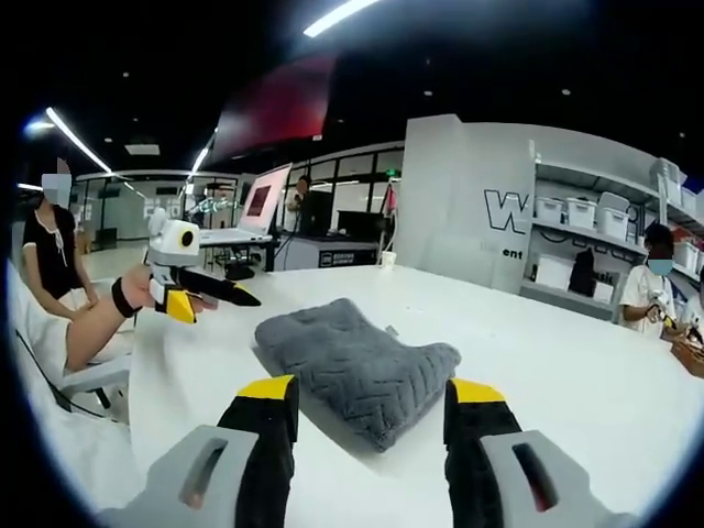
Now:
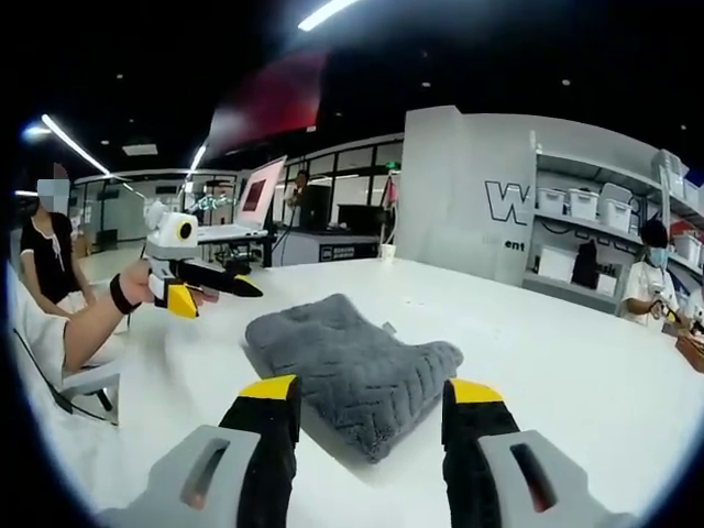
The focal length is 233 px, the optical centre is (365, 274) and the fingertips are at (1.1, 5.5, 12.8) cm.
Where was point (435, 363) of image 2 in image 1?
[436, 362]
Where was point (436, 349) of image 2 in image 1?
[437, 349]
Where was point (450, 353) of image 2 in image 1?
[450, 353]
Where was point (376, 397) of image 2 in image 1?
[384, 390]
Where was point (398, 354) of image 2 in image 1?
[402, 354]
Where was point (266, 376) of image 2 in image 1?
[275, 374]
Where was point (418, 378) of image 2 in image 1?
[421, 375]
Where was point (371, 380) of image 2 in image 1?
[378, 376]
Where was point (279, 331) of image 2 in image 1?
[288, 332]
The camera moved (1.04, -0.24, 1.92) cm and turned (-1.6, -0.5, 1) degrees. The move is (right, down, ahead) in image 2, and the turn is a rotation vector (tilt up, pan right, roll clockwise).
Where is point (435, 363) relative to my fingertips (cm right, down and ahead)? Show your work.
Same point in image 1: (436, 362)
Lens distortion: small
Without the rotation = (436, 362) rotated by (1.6, 0.5, -1) degrees = (439, 354)
Parallax in y = 354 − 363 = -9 px, too small to triangulate
Depth ≈ 20.2 cm
Right of the camera ≈ 6.7 cm
Down from the camera ≈ 8.4 cm
Offset = (right, down, depth) − fingertips = (6.7, 8.4, 20.2) − (1.1, 5.5, 12.8) = (5.6, 2.9, 7.4) cm
Between the fingers? no
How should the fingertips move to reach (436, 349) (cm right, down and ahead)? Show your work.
Same point in image 1: (437, 349)
Lens distortion: small
Without the rotation = (437, 349) rotated by (1.6, 0.5, -1) degrees = (440, 341)
Parallax in y = 341 − 349 = -8 px, too small to triangulate
Depth ≈ 23.0 cm
Right of the camera ≈ 7.5 cm
Down from the camera ≈ 8.0 cm
Offset = (right, down, depth) − fingertips = (7.5, 8.0, 23.0) − (1.1, 5.5, 12.8) = (6.4, 2.5, 10.2) cm
Between the fingers? no
